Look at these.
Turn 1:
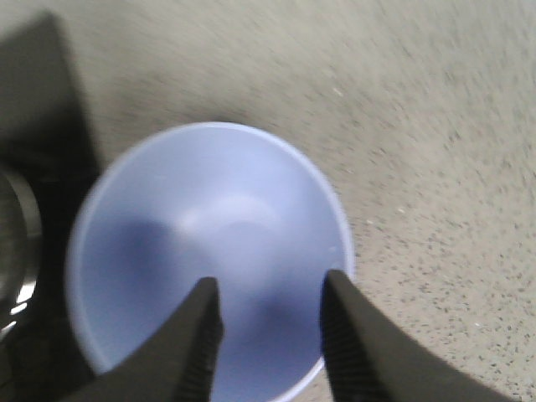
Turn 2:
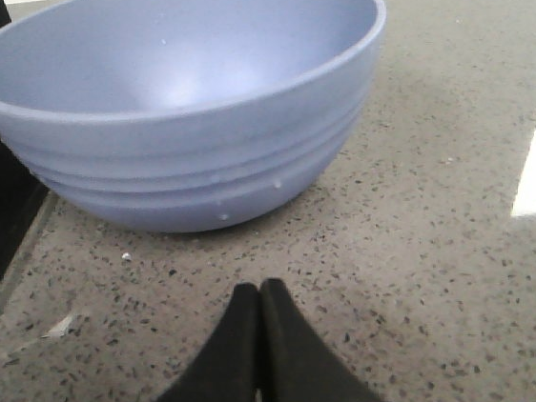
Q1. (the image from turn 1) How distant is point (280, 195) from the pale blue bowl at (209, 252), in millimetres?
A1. I get 64 mm.

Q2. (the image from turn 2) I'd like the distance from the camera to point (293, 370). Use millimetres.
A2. 76 mm from the camera.

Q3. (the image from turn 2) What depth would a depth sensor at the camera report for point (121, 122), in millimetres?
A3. It's 115 mm away.

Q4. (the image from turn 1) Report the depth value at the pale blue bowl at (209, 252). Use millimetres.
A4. It's 275 mm away.

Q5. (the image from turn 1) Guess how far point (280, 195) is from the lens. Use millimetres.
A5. Estimated at 256 mm.

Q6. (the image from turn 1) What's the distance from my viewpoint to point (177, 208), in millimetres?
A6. Maybe 279 mm.

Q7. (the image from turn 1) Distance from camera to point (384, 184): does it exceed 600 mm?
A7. no

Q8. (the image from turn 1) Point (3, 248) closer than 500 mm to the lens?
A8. yes

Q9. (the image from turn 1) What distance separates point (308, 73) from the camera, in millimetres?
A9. Estimated at 299 mm.

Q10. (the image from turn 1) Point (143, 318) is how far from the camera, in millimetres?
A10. 246 mm, roughly.

